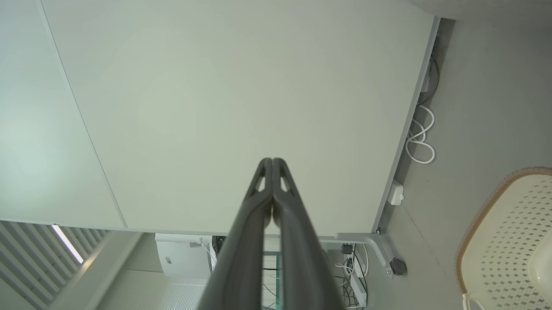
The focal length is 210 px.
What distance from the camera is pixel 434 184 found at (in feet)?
2.217

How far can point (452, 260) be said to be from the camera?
59.0 cm

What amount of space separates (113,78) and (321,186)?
82.0 cm

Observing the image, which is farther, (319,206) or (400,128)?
(319,206)

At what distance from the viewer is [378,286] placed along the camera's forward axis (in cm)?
104.2

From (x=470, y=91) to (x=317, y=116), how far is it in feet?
1.381

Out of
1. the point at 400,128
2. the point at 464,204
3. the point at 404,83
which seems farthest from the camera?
the point at 400,128

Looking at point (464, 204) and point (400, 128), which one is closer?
point (464, 204)

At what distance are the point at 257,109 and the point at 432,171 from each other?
0.620 m

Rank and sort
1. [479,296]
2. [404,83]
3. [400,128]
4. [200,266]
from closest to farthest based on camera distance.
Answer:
[479,296], [404,83], [400,128], [200,266]

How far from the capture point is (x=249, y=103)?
69.5cm

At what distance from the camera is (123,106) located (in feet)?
2.320

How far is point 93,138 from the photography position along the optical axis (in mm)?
765

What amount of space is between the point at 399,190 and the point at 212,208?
0.790m

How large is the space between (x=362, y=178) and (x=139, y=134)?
85.8 centimetres

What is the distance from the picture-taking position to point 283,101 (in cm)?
68.9

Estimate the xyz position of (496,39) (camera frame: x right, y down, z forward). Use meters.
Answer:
(0.527, -0.269, 0.460)

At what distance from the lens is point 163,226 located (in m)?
0.982

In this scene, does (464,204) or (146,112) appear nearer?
(464,204)

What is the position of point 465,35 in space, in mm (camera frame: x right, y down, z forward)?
(529, -328, 549)

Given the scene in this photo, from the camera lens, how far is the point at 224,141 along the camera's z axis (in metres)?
0.764

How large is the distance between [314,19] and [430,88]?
45.3 cm

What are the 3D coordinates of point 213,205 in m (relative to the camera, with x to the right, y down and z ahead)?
(-0.263, 0.226, 0.913)
